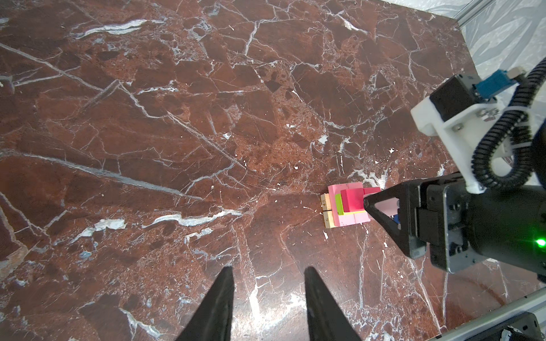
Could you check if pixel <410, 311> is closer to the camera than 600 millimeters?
Yes
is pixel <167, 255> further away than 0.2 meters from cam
Yes
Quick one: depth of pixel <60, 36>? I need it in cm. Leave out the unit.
27.3
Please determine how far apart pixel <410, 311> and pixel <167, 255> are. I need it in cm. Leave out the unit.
39.4
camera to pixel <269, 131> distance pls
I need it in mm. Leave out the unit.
328
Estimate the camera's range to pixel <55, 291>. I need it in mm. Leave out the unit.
210
